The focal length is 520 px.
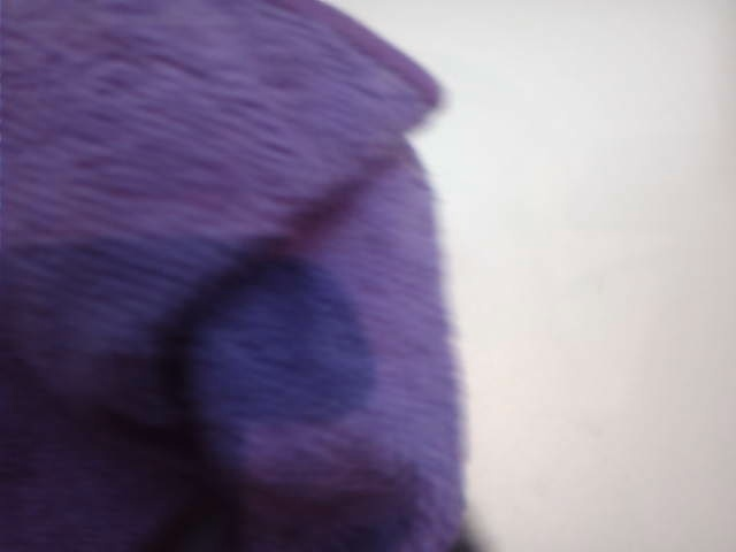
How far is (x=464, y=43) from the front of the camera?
0.508 feet

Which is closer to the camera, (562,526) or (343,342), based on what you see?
(343,342)

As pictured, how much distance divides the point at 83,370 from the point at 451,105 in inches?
4.50

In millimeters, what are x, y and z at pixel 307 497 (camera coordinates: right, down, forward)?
(-12, 36, 86)

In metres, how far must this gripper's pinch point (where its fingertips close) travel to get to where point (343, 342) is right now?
0.026

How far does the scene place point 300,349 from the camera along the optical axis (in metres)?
0.097

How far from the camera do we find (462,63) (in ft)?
0.504

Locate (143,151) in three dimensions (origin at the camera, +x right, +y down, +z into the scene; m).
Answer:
(-0.050, -0.027, 0.111)

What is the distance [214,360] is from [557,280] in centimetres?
9.2

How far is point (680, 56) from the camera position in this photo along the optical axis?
0.159m

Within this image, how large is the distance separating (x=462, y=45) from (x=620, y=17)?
2.00 inches

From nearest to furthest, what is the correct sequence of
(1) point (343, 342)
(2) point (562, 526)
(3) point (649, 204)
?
1. (1) point (343, 342)
2. (2) point (562, 526)
3. (3) point (649, 204)

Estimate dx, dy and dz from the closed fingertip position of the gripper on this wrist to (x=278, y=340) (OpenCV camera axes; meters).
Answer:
(-0.009, -0.026, 0.002)

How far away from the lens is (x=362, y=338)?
0.101m

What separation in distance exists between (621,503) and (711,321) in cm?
5.4

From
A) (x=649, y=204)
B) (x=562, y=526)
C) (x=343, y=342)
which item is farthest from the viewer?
(x=649, y=204)

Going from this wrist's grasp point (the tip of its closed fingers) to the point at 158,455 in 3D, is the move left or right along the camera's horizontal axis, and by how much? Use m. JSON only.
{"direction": "left", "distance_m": 0.034}

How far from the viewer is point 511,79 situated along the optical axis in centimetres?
15.4

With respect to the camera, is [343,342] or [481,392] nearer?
[343,342]

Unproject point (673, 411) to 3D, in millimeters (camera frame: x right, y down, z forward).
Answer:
(76, 35, 136)

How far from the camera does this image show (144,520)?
10.2 cm

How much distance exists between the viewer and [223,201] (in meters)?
0.110

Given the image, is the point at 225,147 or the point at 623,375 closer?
the point at 225,147

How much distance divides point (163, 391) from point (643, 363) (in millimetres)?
117

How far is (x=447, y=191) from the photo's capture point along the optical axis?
145mm

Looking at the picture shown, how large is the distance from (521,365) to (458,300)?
0.023 m

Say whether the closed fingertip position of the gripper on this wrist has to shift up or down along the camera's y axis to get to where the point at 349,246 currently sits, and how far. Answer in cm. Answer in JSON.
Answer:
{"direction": "up", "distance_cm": 4.4}
